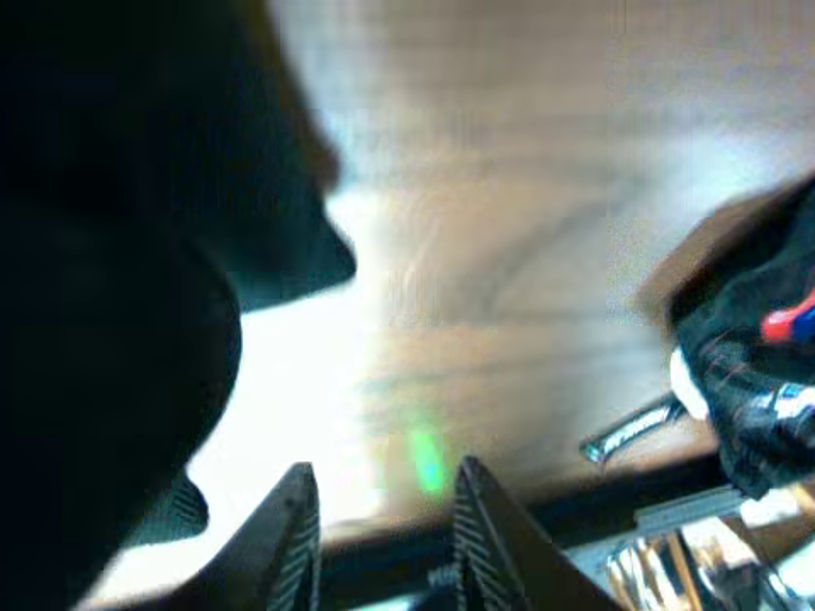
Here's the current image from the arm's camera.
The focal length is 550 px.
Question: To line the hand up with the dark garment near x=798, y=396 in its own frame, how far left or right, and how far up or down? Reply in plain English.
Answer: In the gripper's frame, pointing the fingers straight at the dark garment near x=798, y=396 calls for a shift of 168mm right and 56mm down.

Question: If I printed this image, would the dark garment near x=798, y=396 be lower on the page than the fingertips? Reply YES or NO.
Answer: NO.

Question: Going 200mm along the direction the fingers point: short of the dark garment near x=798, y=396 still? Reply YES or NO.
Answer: NO

